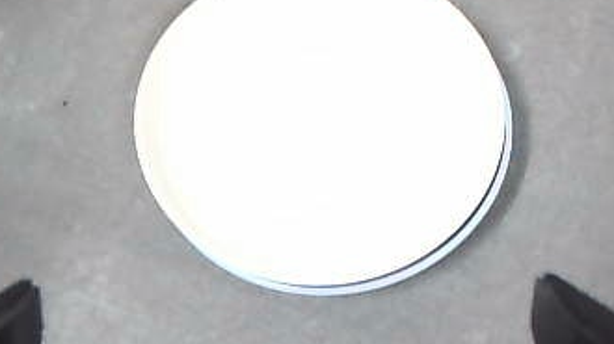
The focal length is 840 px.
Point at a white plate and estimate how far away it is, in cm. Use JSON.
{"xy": [319, 121], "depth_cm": 48.8}
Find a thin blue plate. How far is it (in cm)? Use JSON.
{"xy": [493, 192], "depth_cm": 44.5}
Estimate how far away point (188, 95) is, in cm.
50.3
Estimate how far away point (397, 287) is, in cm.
43.5
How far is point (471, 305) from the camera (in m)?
0.424
